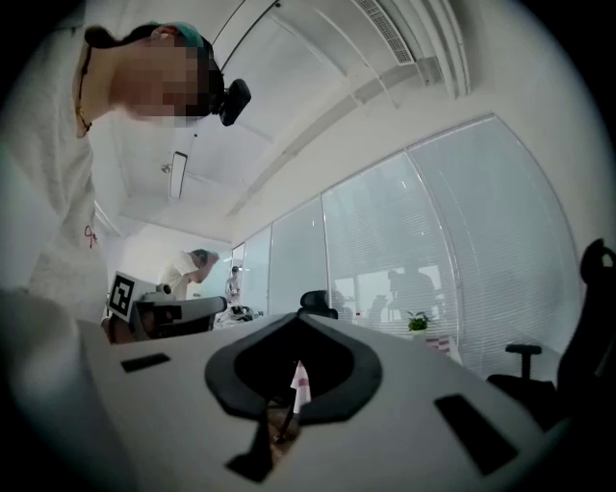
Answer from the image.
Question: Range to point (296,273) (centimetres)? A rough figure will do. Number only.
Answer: 181

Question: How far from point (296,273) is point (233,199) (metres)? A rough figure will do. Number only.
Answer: 2.74

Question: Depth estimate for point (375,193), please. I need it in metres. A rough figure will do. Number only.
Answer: 1.29

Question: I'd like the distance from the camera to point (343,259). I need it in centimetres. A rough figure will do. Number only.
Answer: 141

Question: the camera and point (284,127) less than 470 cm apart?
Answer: Yes

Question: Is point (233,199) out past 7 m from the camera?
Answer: No

